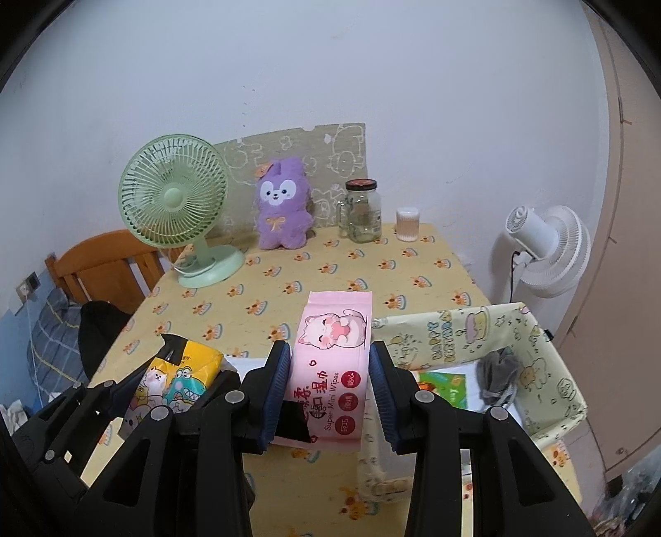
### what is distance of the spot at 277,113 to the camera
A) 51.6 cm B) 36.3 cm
A

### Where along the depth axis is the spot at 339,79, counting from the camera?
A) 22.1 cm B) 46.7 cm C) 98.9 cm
B

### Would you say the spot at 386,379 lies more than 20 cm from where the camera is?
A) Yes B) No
B

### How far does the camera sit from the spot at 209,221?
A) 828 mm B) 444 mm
B

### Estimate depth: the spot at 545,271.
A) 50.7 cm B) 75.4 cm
A

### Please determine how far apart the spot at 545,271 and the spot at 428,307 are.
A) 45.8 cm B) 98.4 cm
A

